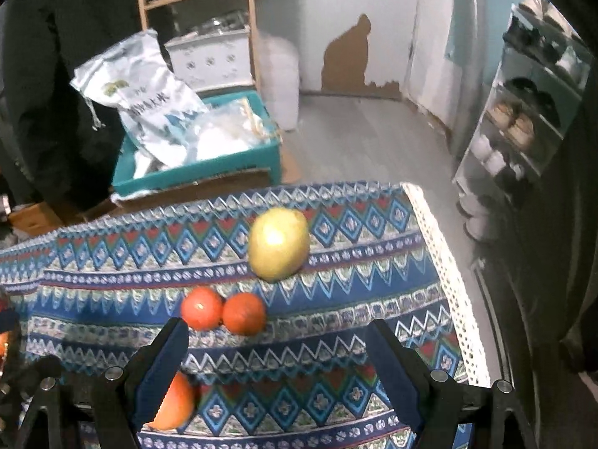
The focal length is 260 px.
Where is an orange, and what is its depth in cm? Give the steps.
Pixel: (244, 313)
Edge pixels: (222, 314), (265, 314)
Apparent span = 265 − 222 = 43 px
Real span ≈ 4.4 cm
Distance = focal length × real span ÷ apparent span = 260 × 4.4 ÷ 43 = 26.6 cm
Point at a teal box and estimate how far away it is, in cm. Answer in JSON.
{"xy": [265, 157], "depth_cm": 47.3}
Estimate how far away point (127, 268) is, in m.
0.311
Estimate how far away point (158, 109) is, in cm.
45.2
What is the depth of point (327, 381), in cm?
23.7
